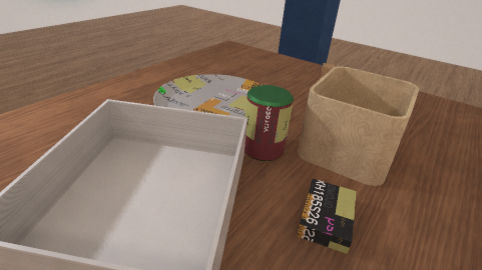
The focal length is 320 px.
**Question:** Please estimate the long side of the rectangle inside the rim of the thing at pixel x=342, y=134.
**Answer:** ~15.6 centimeters

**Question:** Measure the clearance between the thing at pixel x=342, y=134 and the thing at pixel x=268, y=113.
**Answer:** ~2.4 centimeters

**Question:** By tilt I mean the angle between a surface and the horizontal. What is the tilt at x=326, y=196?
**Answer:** ~0 degrees

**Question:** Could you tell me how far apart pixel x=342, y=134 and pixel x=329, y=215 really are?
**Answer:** ~13.7 centimeters

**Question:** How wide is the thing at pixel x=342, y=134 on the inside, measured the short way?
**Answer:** ~13.5 centimeters

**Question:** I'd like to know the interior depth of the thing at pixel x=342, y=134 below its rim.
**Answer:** ~11.5 centimeters

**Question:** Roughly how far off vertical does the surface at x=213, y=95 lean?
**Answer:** ~90 degrees

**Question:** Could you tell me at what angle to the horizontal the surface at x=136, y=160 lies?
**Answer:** ~0 degrees

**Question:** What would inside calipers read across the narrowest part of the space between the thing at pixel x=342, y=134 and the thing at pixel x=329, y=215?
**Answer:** ~5.5 centimeters

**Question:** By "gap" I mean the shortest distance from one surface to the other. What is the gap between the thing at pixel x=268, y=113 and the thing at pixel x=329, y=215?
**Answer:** ~8.0 centimeters

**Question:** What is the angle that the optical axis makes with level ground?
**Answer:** ~32 degrees

